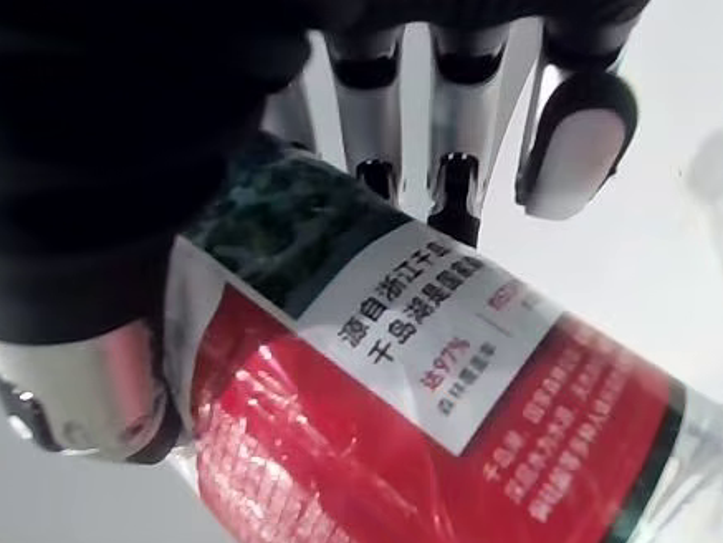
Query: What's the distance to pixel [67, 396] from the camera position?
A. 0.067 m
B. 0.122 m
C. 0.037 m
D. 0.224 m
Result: A. 0.067 m
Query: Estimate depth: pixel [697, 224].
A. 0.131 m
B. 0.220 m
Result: B. 0.220 m
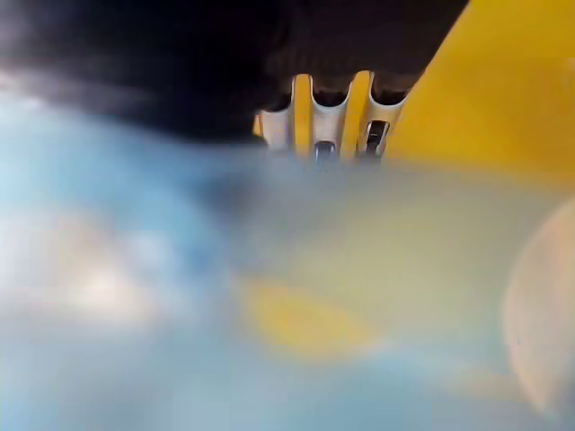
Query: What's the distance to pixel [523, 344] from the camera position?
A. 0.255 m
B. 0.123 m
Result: B. 0.123 m
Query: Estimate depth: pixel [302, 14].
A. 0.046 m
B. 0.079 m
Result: A. 0.046 m
